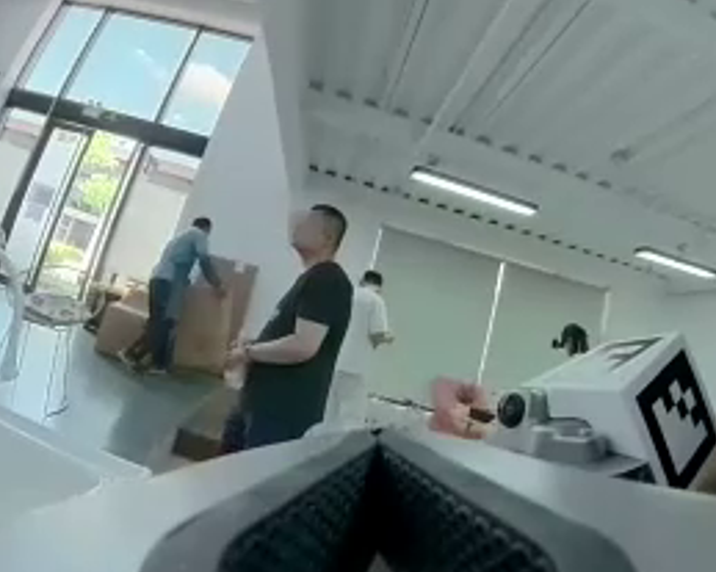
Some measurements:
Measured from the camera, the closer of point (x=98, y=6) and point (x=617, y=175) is point (x=617, y=175).
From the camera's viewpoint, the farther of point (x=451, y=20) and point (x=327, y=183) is point (x=327, y=183).
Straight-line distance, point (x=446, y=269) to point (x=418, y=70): 2.96 m.
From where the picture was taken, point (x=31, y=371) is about 2.55 m away.
